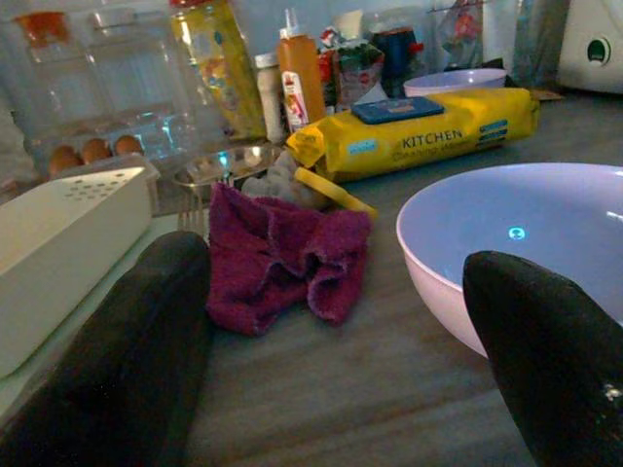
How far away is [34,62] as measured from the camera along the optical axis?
0.616 meters

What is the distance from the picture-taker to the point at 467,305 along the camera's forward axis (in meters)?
0.097

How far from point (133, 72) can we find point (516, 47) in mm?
623

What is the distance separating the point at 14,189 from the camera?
0.447 meters

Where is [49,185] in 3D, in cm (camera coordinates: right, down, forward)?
(-23.2, -4.1, 34.4)

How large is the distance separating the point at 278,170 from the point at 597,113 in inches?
16.52

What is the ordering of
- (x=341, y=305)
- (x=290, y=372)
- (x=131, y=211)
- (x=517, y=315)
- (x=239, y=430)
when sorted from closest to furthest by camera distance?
(x=517, y=315)
(x=239, y=430)
(x=290, y=372)
(x=341, y=305)
(x=131, y=211)

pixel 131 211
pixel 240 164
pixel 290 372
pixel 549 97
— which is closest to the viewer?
pixel 290 372

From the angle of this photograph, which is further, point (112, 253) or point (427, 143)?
point (427, 143)

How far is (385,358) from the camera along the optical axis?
0.194 metres

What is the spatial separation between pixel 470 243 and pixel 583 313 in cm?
15.5

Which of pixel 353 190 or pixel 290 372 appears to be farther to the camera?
pixel 353 190

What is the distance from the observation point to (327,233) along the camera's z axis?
247 mm

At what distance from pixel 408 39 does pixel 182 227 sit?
19.32 inches

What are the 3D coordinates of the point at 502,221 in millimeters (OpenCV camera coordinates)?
(105, -6, 221)

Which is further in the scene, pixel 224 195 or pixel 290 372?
pixel 224 195

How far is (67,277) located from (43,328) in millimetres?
32

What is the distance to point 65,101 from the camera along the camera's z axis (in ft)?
2.131

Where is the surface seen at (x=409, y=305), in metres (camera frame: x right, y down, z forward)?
(0.054, 0.042, 0.227)

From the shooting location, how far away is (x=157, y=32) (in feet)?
2.003

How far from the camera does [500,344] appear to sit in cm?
8.1

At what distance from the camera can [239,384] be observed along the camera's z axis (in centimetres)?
19.5

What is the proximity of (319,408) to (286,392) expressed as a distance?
19 millimetres
